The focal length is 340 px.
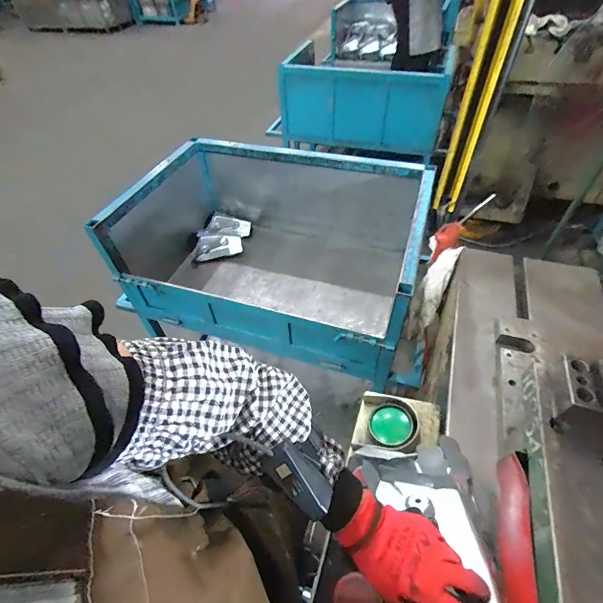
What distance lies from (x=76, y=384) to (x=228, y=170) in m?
1.397

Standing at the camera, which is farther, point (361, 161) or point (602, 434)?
point (361, 161)

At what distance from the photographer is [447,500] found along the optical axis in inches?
16.92

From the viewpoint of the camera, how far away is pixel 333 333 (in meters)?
1.005

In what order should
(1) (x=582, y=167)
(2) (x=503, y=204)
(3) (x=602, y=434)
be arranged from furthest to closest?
(2) (x=503, y=204) > (1) (x=582, y=167) > (3) (x=602, y=434)

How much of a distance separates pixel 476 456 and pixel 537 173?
2.378 m

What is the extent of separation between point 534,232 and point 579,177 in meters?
0.405

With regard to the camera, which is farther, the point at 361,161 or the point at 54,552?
the point at 361,161

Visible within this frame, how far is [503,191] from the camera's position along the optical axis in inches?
95.95

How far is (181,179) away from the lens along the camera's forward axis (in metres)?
1.283

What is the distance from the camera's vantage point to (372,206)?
1398 mm

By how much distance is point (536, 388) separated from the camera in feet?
1.488

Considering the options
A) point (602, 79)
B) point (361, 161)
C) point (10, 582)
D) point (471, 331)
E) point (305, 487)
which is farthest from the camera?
point (602, 79)

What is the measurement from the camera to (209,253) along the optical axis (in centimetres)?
144.9

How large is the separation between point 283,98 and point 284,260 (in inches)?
49.38

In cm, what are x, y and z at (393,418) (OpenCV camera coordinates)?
(16.8, 21.3, 62.7)

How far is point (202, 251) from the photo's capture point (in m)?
1.431

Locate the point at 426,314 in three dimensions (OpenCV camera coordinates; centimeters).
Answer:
(32.4, 3.5, 88.8)

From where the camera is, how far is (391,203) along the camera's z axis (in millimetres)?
1362

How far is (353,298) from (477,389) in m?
0.745

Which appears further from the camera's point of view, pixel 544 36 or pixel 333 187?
pixel 544 36

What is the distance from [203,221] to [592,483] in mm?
1473

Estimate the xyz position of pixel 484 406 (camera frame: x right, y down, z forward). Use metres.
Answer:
(0.313, 0.179, 0.586)
